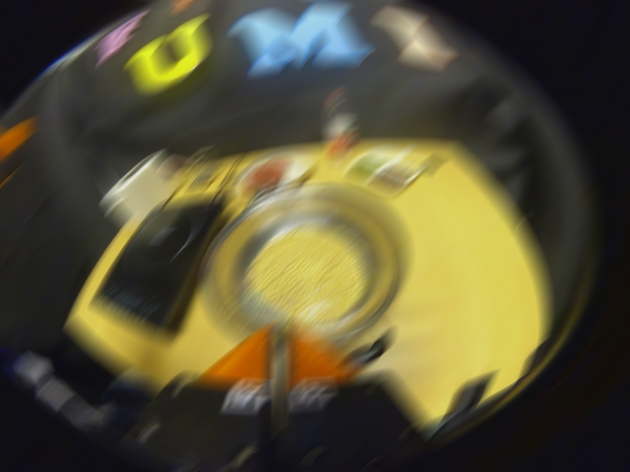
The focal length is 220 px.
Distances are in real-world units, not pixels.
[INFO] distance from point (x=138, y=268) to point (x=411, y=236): 51.2 centimeters
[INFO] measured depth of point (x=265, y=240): 34.3 centimeters
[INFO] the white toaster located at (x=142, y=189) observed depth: 43.2 centimeters
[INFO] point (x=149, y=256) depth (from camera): 30.9 centimeters
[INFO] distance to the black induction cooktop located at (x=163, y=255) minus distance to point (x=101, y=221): -27.8 centimeters
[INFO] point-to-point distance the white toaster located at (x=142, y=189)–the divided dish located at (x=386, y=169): 66.7 centimeters
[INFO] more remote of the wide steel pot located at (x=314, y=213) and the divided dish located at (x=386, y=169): the divided dish
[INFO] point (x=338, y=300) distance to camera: 26.9 centimeters
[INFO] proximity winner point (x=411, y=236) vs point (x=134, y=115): point (x=411, y=236)
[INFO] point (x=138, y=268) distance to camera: 28.8 centimeters
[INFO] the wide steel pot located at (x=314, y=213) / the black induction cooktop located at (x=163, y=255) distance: 28.8 centimeters
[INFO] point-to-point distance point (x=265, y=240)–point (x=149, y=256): 23.4 centimeters
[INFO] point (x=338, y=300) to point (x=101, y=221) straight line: 106.3 centimeters
